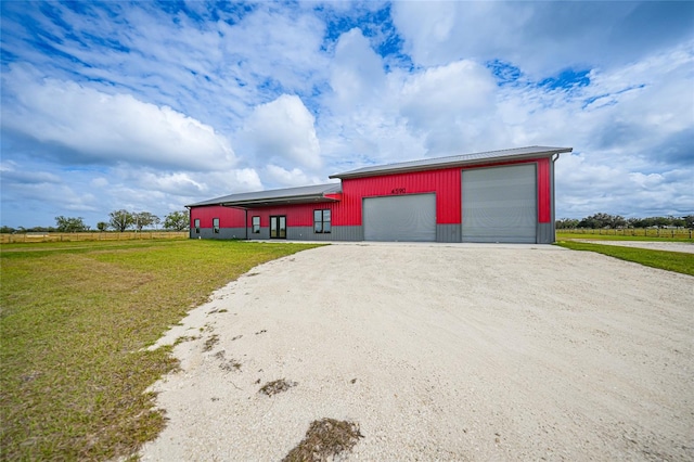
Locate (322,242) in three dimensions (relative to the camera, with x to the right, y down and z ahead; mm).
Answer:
(-1837, 857, 20859)

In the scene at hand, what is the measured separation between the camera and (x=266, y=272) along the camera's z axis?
888cm

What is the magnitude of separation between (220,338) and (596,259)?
11457 millimetres

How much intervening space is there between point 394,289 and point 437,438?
4.46m

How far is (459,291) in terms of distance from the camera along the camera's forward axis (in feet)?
20.7

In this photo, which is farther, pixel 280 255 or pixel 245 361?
pixel 280 255

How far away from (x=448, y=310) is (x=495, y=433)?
2.97 m

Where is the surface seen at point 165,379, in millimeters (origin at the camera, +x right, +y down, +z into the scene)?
(-1981, 1614, 3021)

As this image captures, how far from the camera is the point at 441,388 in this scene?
276cm

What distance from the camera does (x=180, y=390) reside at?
9.23ft

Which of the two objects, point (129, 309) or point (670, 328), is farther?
point (129, 309)

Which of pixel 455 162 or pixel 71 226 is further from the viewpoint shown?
pixel 71 226

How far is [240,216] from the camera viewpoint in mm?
29547

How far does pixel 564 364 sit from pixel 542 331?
1021 millimetres

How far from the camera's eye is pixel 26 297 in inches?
227

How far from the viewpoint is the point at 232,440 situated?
2145 mm

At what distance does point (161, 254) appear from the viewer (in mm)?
13211

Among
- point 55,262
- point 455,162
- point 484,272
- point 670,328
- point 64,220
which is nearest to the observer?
point 670,328

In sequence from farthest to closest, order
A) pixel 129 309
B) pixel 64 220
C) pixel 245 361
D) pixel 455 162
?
pixel 64 220 → pixel 455 162 → pixel 129 309 → pixel 245 361

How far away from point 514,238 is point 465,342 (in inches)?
589

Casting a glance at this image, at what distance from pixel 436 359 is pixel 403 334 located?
753mm

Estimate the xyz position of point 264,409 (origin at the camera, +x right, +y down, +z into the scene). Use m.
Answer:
(-0.75, 1.62, 2.52)

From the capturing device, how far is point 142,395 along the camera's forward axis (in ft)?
8.86
